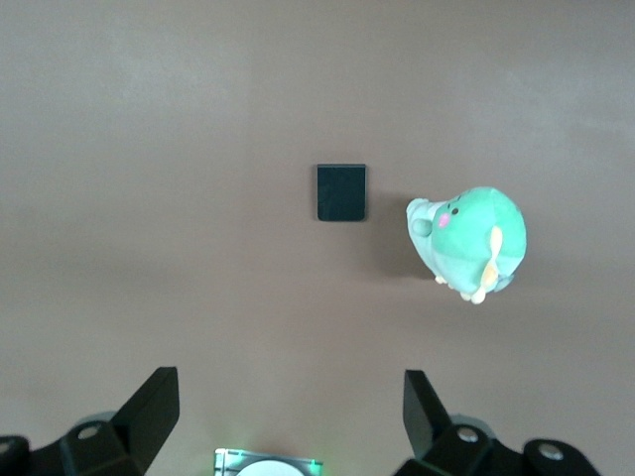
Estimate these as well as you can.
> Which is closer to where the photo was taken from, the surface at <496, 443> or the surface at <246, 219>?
the surface at <496, 443>
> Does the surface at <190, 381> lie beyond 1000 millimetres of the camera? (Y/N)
N
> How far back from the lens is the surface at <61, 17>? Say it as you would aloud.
five hundred thirty-one millimetres
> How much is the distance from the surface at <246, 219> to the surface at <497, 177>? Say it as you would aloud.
three hundred eighty-four millimetres
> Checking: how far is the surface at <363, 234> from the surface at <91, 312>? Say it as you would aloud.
four hundred seventy-one millimetres
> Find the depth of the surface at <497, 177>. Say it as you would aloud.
five hundred seventy millimetres
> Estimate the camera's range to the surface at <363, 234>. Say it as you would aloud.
five hundred ninety-six millimetres
